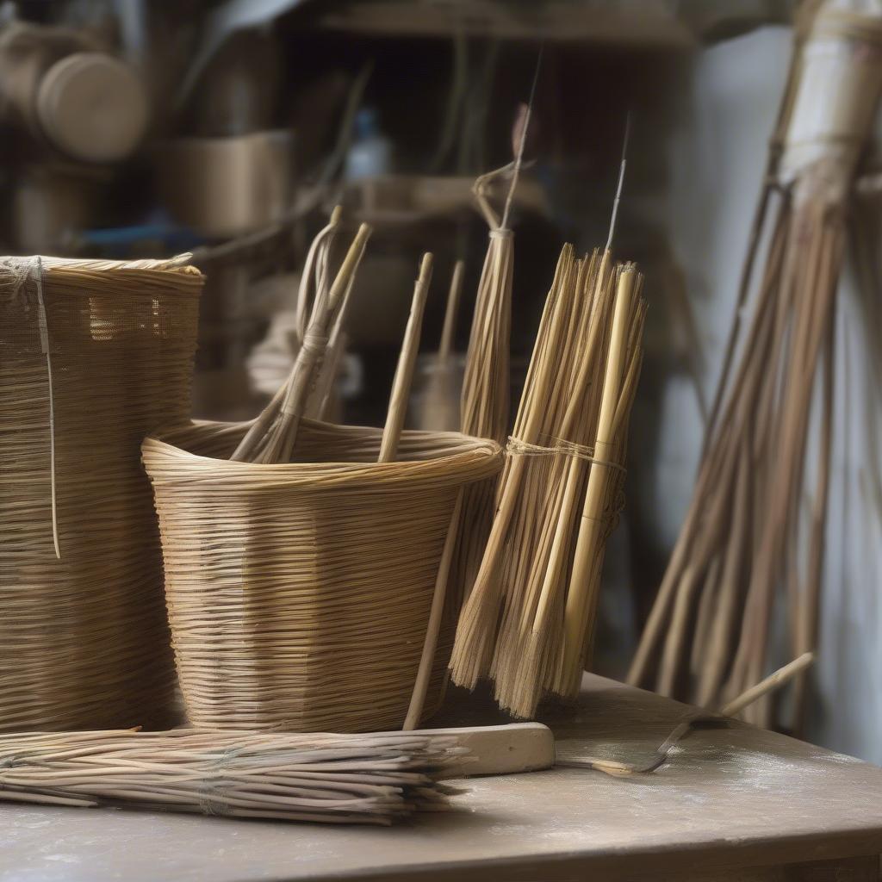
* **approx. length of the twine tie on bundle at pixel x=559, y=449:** 0.10 metres
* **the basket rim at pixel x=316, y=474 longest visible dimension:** 0.27 metres
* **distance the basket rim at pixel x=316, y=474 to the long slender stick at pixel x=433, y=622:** 0.18 metres
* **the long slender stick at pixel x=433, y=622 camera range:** 1.43 metres
